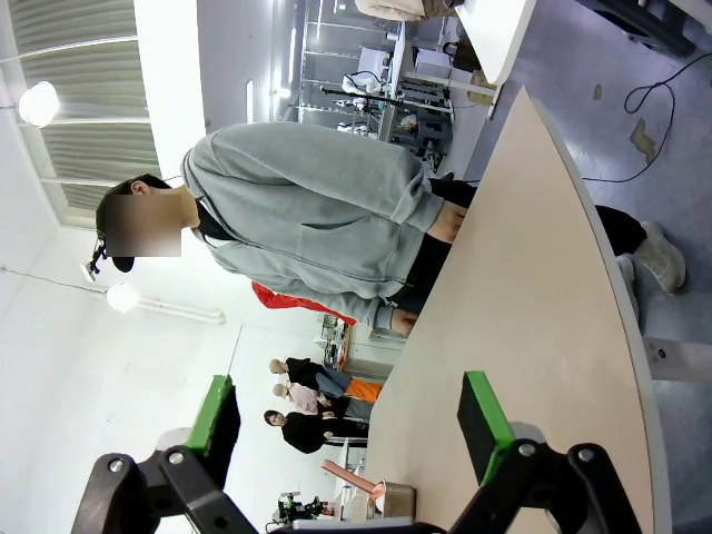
> What's the distance from my viewpoint to point 139,344, in centimetres?
Around 394 centimeters
> Checking: how far is point 187,77 from point 139,344, in centimetres?
Around 282 centimeters
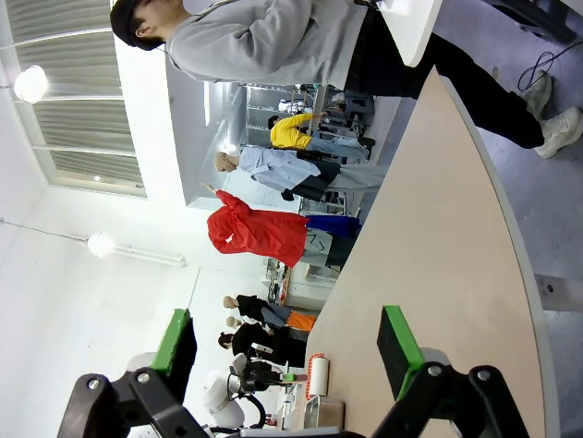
> What's the distance from my viewpoint to point 163,185, in centimetres?
Around 405 centimeters
> Checking: how far is point 231,133 from point 163,185, in centimetres?
Around 141 centimeters
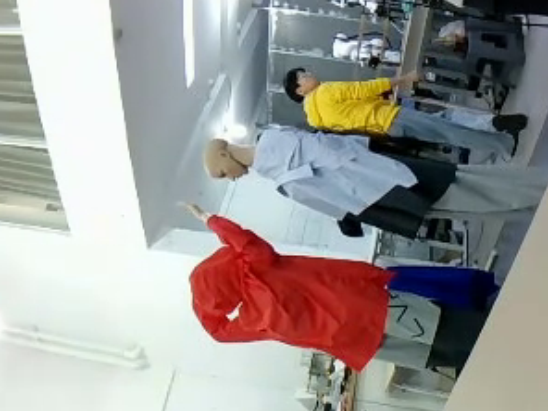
> What's the distance from my viewpoint to point 265,32, in centimetres?
Around 494 centimeters
> Checking: how far is point 378,389 from point 71,189, in centimetres?
Around 247 centimeters
